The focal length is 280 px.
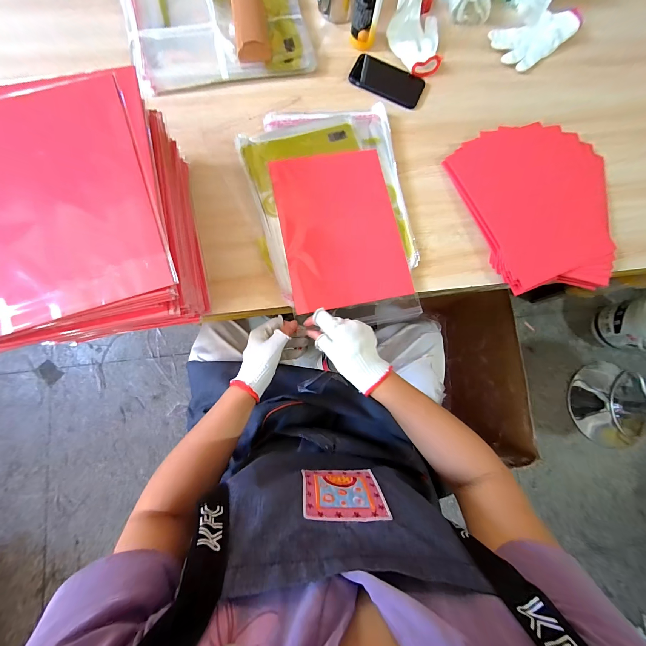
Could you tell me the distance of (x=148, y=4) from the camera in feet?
1.815

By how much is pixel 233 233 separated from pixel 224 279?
8.4 centimetres

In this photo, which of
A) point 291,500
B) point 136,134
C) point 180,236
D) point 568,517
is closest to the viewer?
point 291,500

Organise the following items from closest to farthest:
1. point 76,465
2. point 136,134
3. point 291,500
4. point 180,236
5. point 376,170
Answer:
point 291,500 → point 136,134 → point 180,236 → point 376,170 → point 76,465

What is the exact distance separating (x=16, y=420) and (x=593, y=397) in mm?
2509

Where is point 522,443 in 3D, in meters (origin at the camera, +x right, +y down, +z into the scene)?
(0.596, 0.363, 0.842)

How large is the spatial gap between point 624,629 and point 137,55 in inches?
38.59

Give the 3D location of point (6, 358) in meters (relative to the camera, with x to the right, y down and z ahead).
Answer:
(-1.287, 0.147, 1.130)

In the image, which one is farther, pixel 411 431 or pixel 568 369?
pixel 568 369

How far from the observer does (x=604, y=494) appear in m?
1.241

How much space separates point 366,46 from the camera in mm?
585

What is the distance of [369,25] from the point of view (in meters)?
0.550

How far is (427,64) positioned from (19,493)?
1.874 meters

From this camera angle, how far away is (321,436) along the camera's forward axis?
43.8cm

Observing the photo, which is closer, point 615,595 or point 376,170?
point 376,170

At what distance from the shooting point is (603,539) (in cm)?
121.8

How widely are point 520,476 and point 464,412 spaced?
1.676 feet

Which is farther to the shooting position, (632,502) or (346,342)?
(632,502)

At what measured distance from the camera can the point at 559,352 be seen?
1290 mm

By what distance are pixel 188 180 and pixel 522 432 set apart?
1.079 m

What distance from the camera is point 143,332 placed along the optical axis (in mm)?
1207

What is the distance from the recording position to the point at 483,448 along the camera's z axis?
0.359 metres

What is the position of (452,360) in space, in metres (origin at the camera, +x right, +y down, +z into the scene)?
(0.535, 0.156, 1.168)
